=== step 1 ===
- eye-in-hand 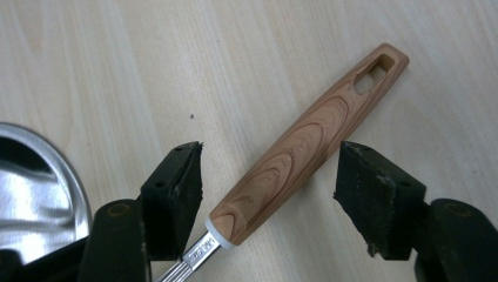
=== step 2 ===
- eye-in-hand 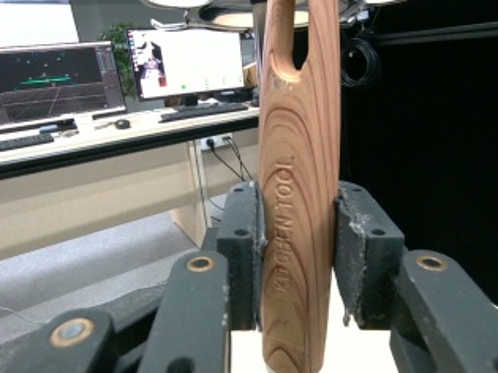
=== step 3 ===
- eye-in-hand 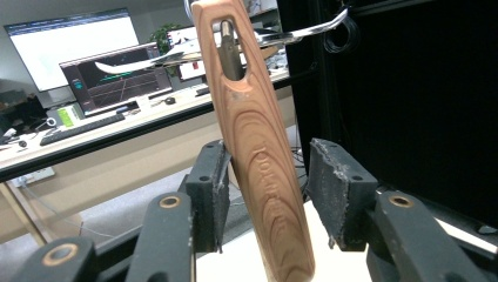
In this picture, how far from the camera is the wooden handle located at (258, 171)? Its depth is about 10 cm.
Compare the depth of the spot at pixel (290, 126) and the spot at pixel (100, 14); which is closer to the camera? The spot at pixel (290, 126) is nearer.
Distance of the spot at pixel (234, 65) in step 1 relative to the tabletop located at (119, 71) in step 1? roughly 8 cm
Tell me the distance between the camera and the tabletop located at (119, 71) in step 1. Maybe 16 cm.
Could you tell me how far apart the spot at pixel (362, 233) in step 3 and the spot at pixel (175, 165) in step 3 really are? I get 154 cm.
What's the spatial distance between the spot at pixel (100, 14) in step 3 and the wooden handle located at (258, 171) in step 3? Looks like 404 cm.
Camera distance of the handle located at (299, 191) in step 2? It's about 9 cm away.
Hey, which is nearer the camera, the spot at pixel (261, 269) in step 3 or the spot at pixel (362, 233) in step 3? It looks like the spot at pixel (362, 233) in step 3 is nearer.
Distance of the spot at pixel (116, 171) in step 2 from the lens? The camera is 145 cm from the spot at pixel (116, 171) in step 2.
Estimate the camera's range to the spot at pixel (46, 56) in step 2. 150 cm from the camera.
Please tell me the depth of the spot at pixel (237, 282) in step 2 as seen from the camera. It's roughly 8 cm from the lens.
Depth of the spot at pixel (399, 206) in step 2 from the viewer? The spot at pixel (399, 206) in step 2 sits about 141 cm away.
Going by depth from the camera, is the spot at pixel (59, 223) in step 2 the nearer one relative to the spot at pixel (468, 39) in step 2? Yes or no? No.
